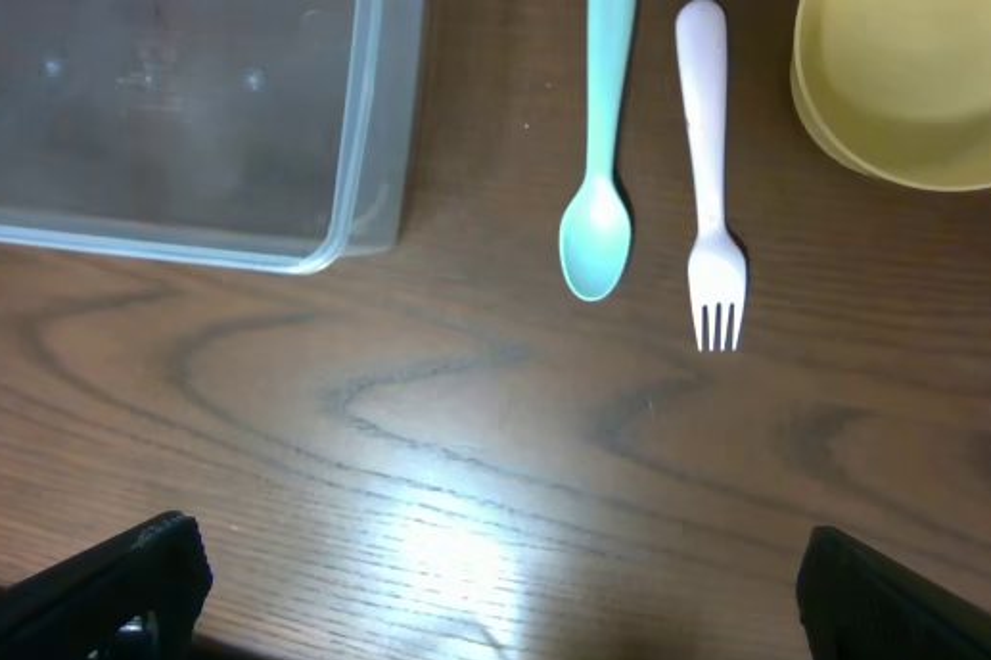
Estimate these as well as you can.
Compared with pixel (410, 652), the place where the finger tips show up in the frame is higher.
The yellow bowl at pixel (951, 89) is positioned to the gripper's right.
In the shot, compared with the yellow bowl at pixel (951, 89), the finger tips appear lower.
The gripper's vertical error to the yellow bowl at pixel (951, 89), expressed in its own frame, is 6 cm up.
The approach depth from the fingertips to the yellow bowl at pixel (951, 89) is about 22 cm.
